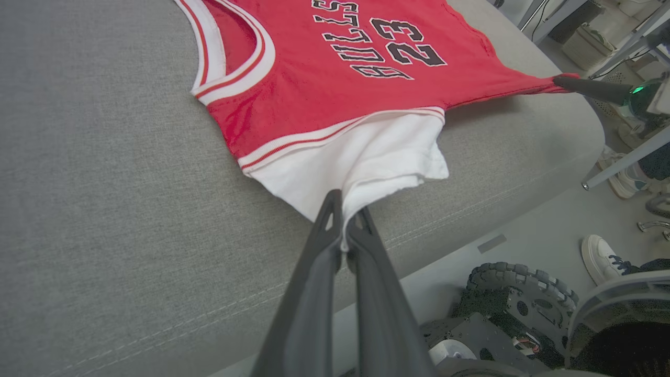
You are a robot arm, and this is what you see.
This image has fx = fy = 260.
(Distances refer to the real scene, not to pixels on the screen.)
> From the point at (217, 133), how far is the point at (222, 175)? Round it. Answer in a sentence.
The distance of the point at (217, 133) from the point at (222, 175) is about 4 centimetres.
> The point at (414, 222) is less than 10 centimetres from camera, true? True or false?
false
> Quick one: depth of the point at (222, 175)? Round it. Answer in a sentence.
The point at (222, 175) has a depth from the camera of 19 centimetres.
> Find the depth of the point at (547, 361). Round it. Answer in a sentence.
By my estimate, the point at (547, 361) is 44 centimetres from the camera.
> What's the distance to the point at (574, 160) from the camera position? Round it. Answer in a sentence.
The estimated depth of the point at (574, 160) from the camera is 38 centimetres.
